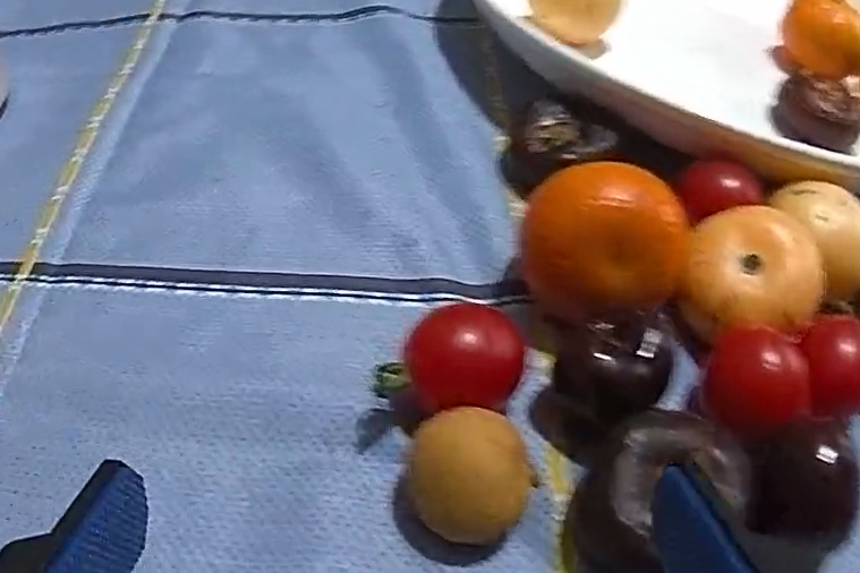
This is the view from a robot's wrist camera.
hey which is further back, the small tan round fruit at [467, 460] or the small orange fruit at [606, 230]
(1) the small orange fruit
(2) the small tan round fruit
1
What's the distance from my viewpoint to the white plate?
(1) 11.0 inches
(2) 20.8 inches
1
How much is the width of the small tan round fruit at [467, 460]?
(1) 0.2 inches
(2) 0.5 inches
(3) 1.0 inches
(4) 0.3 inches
3
